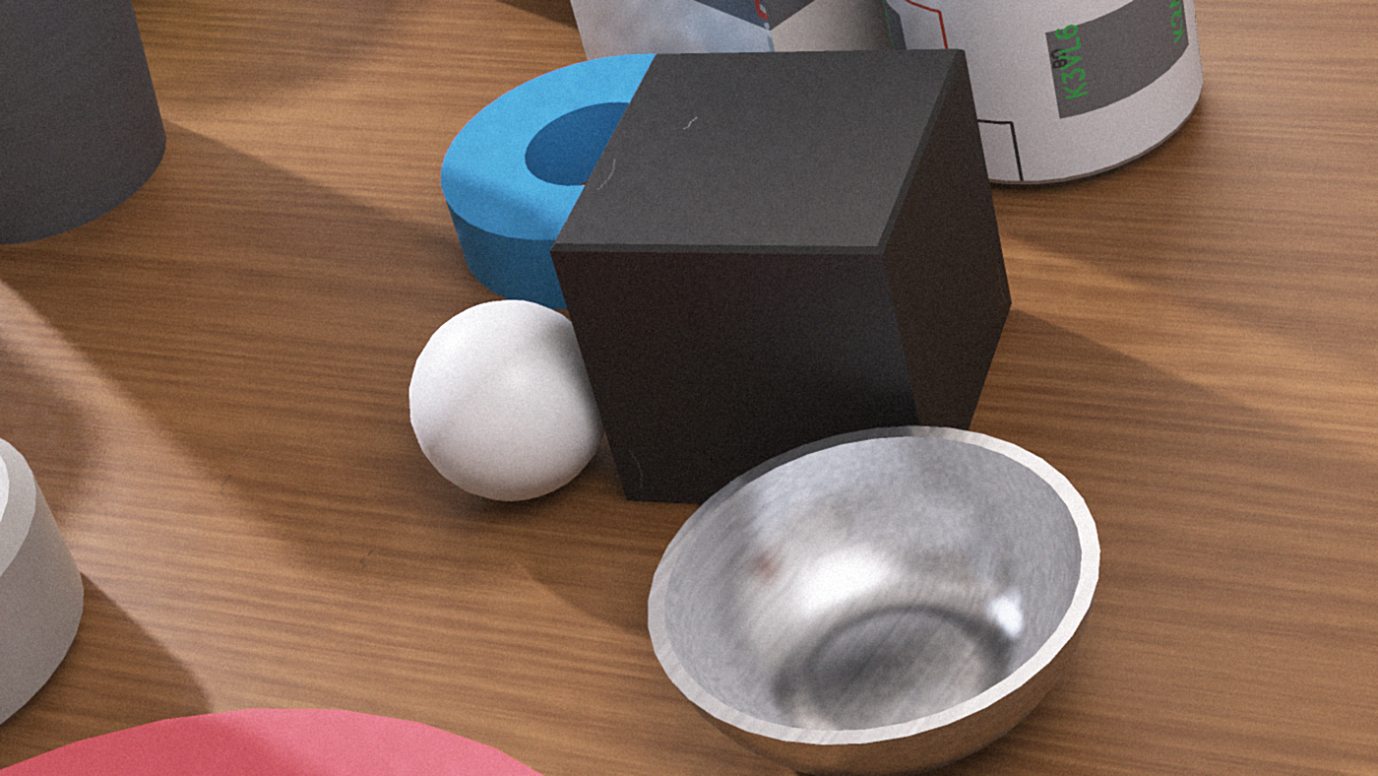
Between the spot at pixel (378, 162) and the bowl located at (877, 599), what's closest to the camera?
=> Should be the bowl located at (877, 599).
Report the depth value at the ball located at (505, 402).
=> Maybe 544 mm.
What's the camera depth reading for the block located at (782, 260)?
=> Approximately 508 mm.
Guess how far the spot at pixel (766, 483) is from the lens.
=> About 517 mm.
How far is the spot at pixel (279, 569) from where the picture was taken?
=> It's 571 mm away.
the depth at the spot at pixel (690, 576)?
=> Close to 506 mm.
